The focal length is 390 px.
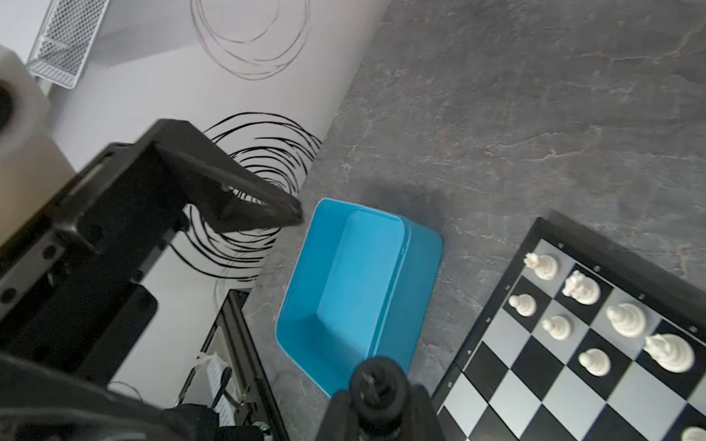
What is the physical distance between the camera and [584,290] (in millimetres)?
271

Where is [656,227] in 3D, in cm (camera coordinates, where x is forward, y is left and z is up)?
(27.0, -21.9, -0.5)

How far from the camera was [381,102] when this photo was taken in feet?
1.910

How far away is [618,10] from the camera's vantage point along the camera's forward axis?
328 mm

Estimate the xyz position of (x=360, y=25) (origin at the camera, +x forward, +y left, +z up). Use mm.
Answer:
(700, -15, 341)

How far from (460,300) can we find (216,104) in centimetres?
49.7

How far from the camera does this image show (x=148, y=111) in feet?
2.023

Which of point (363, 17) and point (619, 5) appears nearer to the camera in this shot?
point (619, 5)

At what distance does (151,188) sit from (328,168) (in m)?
0.453

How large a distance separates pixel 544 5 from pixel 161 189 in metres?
0.410

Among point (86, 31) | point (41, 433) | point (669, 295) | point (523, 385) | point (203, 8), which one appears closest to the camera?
point (41, 433)

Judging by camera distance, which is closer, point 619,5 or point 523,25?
point 619,5

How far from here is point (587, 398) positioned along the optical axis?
10.52 inches

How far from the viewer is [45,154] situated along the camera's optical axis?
0.172 metres

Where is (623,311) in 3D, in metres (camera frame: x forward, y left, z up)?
(0.255, -0.181, -0.056)

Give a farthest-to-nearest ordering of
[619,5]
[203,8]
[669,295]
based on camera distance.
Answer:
[203,8], [619,5], [669,295]

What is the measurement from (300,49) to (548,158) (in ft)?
1.587

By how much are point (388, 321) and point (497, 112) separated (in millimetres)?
235

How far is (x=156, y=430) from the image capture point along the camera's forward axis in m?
0.136

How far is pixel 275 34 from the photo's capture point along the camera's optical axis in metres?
0.649

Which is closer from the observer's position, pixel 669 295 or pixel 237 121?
pixel 669 295

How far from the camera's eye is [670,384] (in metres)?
0.234

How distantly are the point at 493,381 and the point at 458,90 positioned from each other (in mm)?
303
